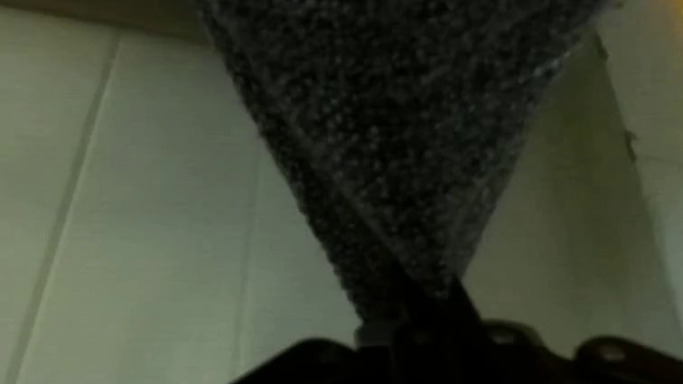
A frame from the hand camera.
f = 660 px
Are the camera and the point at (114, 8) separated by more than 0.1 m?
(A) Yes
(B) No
A
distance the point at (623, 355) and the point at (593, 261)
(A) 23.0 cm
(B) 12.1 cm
A
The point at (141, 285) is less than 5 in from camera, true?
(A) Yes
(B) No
B
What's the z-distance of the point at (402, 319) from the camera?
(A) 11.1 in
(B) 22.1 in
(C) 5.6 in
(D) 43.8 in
C
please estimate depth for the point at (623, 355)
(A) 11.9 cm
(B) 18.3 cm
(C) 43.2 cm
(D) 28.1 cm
A
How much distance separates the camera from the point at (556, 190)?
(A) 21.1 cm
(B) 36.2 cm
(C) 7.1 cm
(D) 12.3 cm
B
